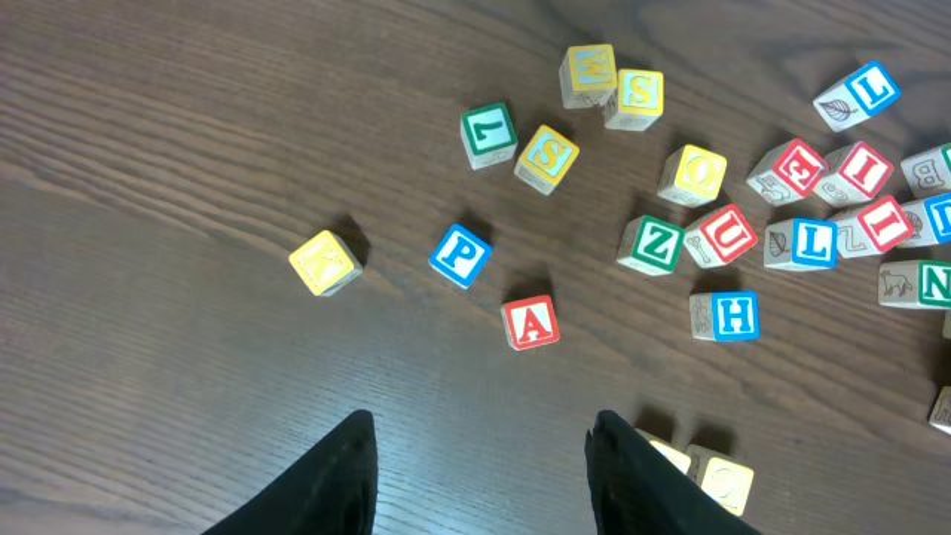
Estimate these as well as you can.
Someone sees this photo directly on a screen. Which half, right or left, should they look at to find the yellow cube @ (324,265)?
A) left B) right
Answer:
A) left
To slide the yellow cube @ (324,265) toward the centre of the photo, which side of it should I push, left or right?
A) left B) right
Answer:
A) left
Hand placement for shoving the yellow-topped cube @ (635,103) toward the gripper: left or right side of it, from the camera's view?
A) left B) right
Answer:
B) right
